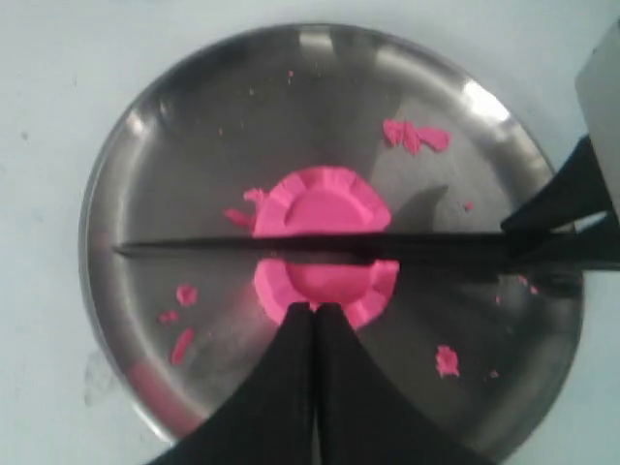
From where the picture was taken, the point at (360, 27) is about 0.29 metres away.
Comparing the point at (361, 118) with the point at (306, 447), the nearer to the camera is the point at (306, 447).
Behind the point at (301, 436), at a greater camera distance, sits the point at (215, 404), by 0.14 metres.
